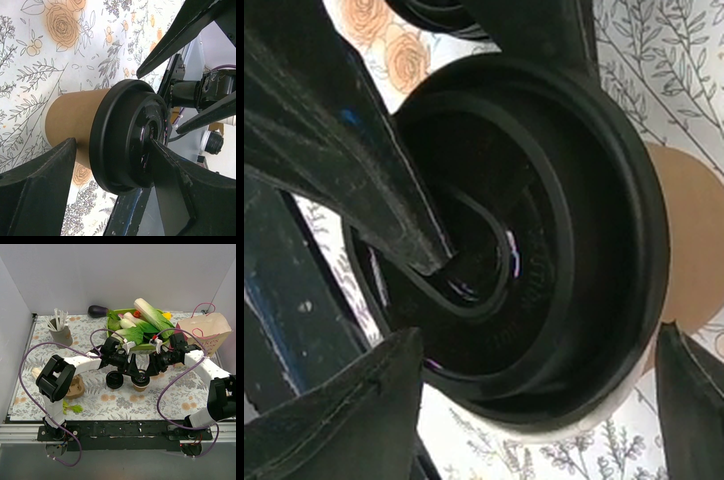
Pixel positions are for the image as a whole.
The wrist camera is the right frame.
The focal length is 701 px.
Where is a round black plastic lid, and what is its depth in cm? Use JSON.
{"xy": [571, 221], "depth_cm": 13.9}
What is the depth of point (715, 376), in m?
0.115
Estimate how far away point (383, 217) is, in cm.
14.7
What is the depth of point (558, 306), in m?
0.142
